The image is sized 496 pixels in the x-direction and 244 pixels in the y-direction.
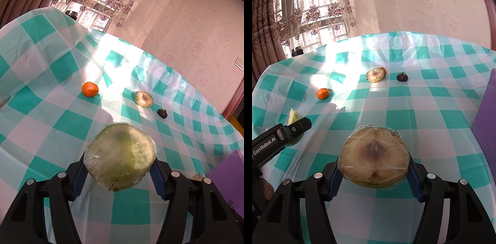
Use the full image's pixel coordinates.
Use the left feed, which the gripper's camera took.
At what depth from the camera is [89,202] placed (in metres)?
0.106

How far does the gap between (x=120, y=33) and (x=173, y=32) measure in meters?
0.514

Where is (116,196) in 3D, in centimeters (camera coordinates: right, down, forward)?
(-0.7, 9.5, 12.6)

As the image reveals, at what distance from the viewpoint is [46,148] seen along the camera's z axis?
0.130 meters

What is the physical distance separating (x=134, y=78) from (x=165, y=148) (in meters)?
0.284

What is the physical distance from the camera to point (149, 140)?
104 mm

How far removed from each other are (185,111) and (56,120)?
19.81 inches

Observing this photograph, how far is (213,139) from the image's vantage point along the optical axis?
404 millimetres

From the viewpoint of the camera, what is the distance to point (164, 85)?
450mm

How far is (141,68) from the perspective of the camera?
415 mm

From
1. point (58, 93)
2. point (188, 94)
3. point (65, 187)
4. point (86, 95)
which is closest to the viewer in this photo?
point (65, 187)

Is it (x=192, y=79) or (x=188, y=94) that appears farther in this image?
(x=192, y=79)

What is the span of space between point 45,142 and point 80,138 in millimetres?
57

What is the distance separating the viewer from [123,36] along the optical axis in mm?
866

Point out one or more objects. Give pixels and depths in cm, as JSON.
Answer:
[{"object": "bench", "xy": [25, 105], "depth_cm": 15.7}, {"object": "small dark shrivelled fruit", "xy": [162, 113], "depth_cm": 38.0}, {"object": "mandarin", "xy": [90, 89], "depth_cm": 25.7}]

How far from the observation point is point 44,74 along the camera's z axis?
0.560ft

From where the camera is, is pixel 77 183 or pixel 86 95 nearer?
pixel 77 183

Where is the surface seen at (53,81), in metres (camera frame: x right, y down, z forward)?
(-0.142, -0.085, 0.200)
